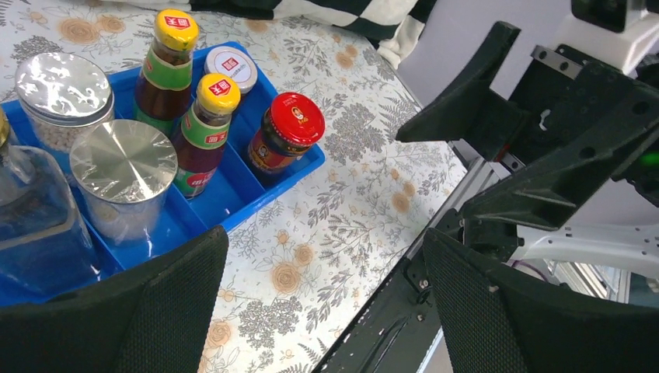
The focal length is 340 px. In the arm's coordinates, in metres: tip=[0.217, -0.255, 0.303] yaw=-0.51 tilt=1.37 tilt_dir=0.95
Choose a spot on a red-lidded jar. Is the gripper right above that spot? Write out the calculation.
Red-lidded jar: at (291, 130)
Where the gripper would land: (198, 307)
Error right in the image ≈ 0.039 m
Error up in the image ≈ 0.166 m
Image right, in the arm's axes = (cos(yaw), sin(yaw)) = (cos(-0.51), sin(-0.51)) = (0.873, -0.488)
Image up, in the arm's axes = (-sin(yaw), cos(yaw)) = (0.488, 0.873)
Move = error right × image right + error up × image up = 0.039 × (0.873, -0.488) + 0.166 × (0.488, 0.873) = (0.115, 0.126) m
Target = tip + move = (0.217, -0.255) + (0.115, 0.126) = (0.332, -0.129) m
Distance to move = √(0.115² + 0.126²) = 0.171 m
Lined up (within 0.02 m)? 0.171 ≥ 0.02, so no
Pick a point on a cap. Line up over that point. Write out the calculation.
Cap: at (175, 25)
Where the gripper would land: (198, 307)
Error right in the image ≈ -0.089 m
Error up in the image ≈ 0.186 m
Image right, in the arm's axes = (cos(yaw), sin(yaw)) = (cos(-0.51), sin(-0.51)) = (0.873, -0.488)
Image up, in the arm's axes = (-sin(yaw), cos(yaw)) = (0.488, 0.873)
Move = error right × image right + error up × image up = -0.089 × (0.873, -0.488) + 0.186 × (0.488, 0.873) = (0.013, 0.206) m
Target = tip + move = (0.217, -0.255) + (0.013, 0.206) = (0.230, -0.049) m
Distance to move = √(0.013² + 0.206²) = 0.206 m
Lined up before the move (within 0.02 m)? 0.206 ≥ 0.02, so no
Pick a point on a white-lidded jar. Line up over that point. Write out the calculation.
White-lidded jar: at (229, 62)
Where the gripper would land: (198, 307)
Error right in the image ≈ -0.032 m (measured parallel to the ground, though from here the point appears right of the landing spot)
Error up in the image ≈ 0.264 m
Image right, in the arm's axes = (cos(yaw), sin(yaw)) = (cos(-0.51), sin(-0.51)) = (0.873, -0.488)
Image up, in the arm's axes = (-sin(yaw), cos(yaw)) = (0.488, 0.873)
Move = error right × image right + error up × image up = -0.032 × (0.873, -0.488) + 0.264 × (0.488, 0.873) = (0.101, 0.246) m
Target = tip + move = (0.217, -0.255) + (0.101, 0.246) = (0.318, -0.009) m
Distance to move = √(0.101² + 0.246²) = 0.266 m
Lined up before the move (within 0.02 m)? 0.266 ≥ 0.02, so no
